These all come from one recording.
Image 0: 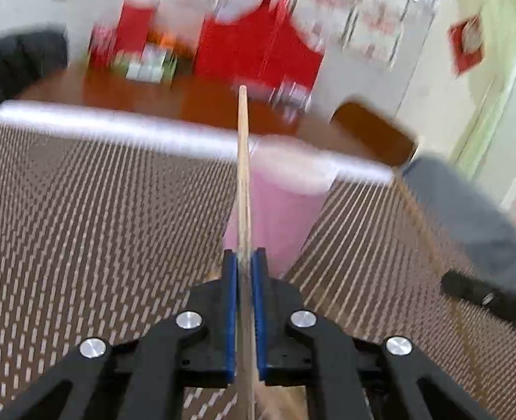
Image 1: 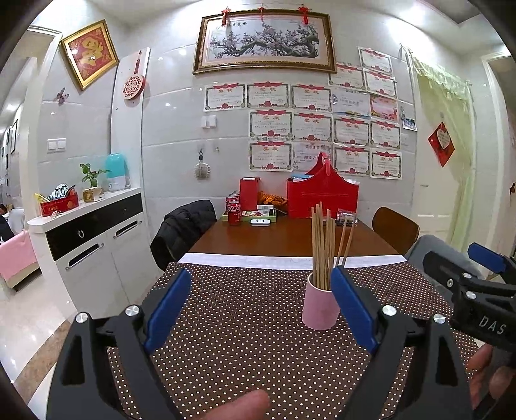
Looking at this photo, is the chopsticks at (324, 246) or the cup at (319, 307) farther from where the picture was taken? chopsticks
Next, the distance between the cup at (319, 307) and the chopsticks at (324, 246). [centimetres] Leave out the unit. 13.2
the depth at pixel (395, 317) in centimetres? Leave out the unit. 6.5
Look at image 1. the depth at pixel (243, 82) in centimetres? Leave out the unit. 108.8
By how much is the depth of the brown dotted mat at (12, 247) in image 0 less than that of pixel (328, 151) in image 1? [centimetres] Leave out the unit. 96.3
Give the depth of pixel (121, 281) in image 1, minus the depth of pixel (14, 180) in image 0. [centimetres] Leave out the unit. 79.0
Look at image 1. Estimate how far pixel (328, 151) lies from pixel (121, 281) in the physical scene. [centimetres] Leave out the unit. 163.5
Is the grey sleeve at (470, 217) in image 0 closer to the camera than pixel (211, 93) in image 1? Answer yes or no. Yes
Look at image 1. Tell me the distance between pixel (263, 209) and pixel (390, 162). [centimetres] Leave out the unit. 97.7
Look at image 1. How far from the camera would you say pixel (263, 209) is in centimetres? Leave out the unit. 113.6
